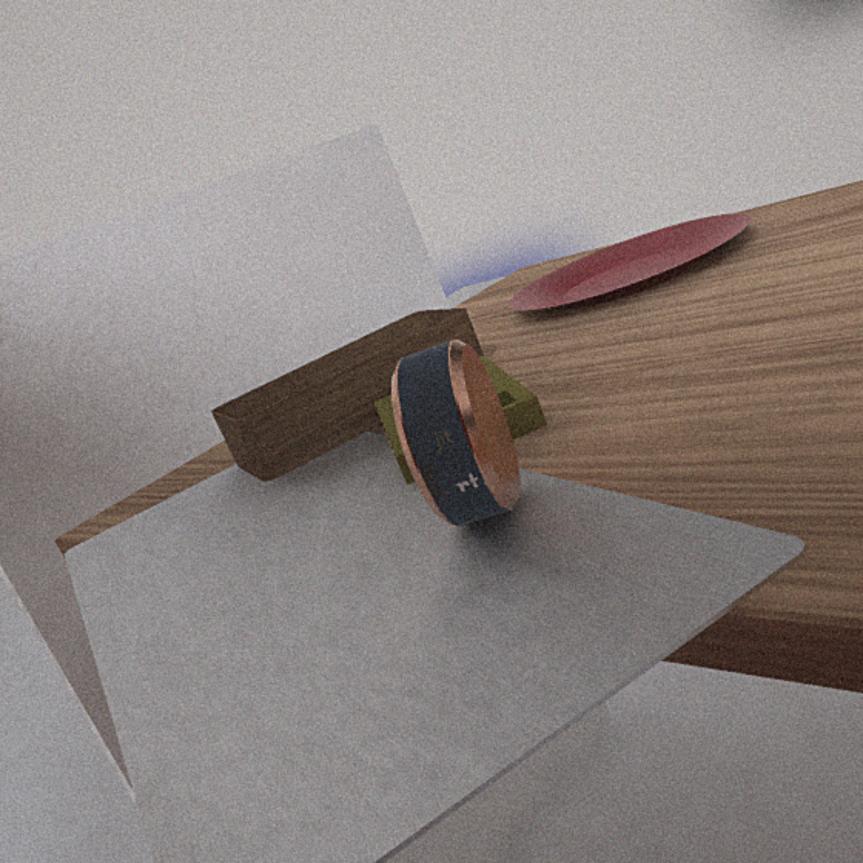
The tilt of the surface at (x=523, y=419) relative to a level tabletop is 90°.
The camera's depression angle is 15°.
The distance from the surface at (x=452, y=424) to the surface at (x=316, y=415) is 289 millimetres.
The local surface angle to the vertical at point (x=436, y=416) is 30°.
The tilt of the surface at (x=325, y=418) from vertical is 0°.
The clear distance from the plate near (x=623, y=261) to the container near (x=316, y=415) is 77 millimetres.
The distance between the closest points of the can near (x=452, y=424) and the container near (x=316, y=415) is 208 millimetres.
